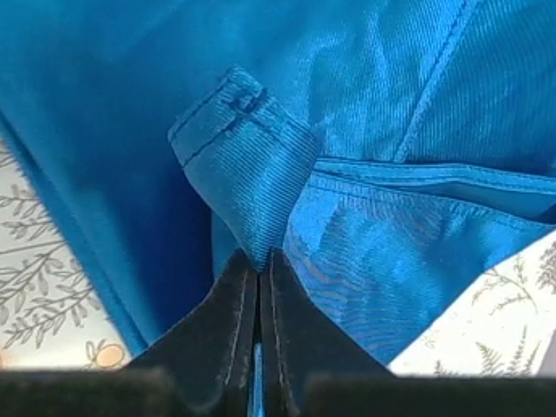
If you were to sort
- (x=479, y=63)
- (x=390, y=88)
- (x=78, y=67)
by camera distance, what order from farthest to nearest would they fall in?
(x=479, y=63)
(x=390, y=88)
(x=78, y=67)

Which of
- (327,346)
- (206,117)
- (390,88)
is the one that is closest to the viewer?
(327,346)

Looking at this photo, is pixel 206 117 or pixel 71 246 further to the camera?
pixel 71 246

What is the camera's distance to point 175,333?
0.093 m

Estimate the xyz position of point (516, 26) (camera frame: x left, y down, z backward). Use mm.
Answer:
(-96, -73, -254)

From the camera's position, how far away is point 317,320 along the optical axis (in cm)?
9.9

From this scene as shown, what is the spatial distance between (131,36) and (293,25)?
5.5cm

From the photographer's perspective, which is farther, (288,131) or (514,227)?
(514,227)

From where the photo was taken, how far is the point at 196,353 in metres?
0.086

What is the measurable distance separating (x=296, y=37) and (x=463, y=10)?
0.235 feet

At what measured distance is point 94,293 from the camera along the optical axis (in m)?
0.202

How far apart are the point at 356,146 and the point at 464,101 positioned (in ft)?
0.185

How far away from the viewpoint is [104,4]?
0.510 feet

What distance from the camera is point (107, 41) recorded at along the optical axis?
6.30 inches

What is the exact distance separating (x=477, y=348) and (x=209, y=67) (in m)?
0.246

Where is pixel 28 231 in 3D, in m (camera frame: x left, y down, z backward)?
(0.072, 0.007, -0.181)

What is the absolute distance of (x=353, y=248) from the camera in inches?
9.79

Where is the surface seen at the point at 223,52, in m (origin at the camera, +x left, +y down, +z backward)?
(0.016, -0.046, -0.184)

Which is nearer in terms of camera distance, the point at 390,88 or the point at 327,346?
the point at 327,346

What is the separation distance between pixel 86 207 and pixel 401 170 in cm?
12.4

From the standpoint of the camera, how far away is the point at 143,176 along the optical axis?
0.183 metres

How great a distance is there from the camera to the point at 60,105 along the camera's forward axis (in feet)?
0.528
